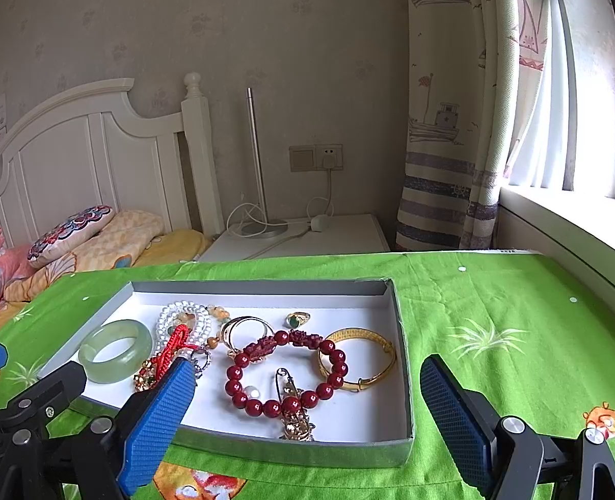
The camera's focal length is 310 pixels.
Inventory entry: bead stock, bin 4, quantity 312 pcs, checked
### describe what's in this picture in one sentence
A shallow box of bracelets, bangles and other jewellery sits on a green patterned cloth in a bedroom, with two gripper fingers in the foreground.

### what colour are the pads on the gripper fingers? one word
Blue

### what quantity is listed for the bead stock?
The entry lists 312 pcs of bead stock.

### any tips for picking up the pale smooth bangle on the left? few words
Grip gently, avoid knocking or dropping it.

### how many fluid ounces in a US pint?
There are 16 US fluid ounces in a US pint.

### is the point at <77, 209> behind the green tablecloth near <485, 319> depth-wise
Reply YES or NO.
YES

